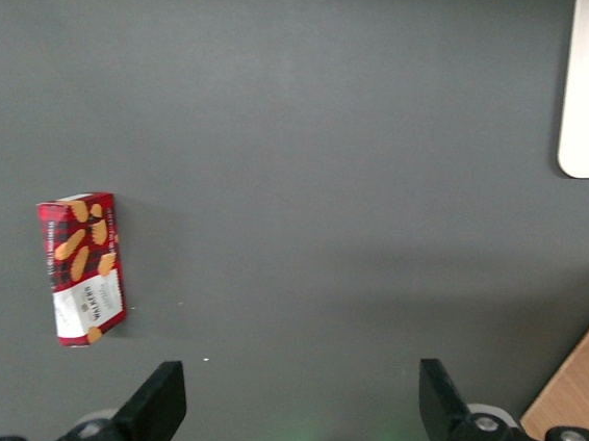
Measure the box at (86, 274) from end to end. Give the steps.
Physical size: about 21.6 cm
Opposite edges: (74, 196), (97, 339)
Size in pixels = sqrt((97 - 74)^2 + (339 - 196)^2) = 145 px
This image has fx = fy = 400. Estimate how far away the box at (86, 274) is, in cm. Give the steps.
Depth = focal length * physical size / size in pixels = 400 * 21.6 / 145 = 59.6 cm
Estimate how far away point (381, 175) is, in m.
0.603
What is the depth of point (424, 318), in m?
0.655
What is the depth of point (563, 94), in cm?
56.3
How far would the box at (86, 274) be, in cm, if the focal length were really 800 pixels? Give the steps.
Depth = focal length * physical size / size in pixels = 800 * 21.6 / 145 = 119.2 cm
